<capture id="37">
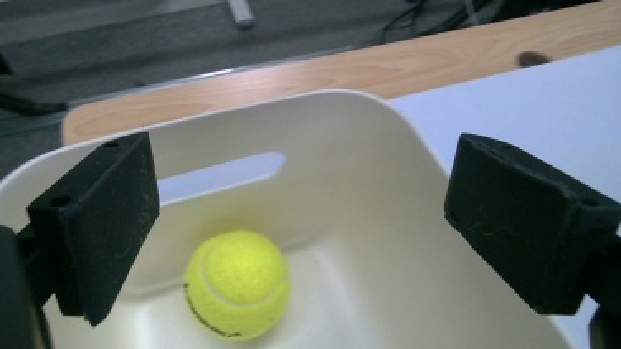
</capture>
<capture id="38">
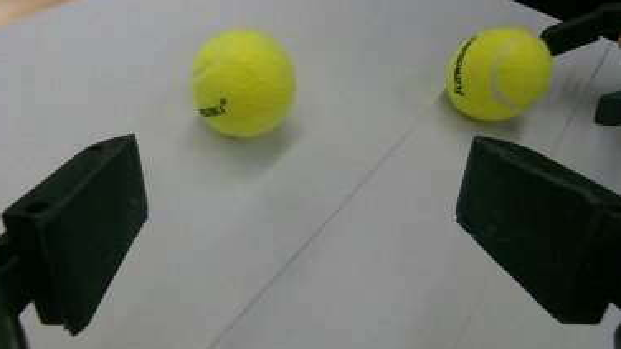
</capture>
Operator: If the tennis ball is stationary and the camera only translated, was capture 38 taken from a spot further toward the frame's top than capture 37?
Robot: no
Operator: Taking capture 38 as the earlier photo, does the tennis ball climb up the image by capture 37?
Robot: no
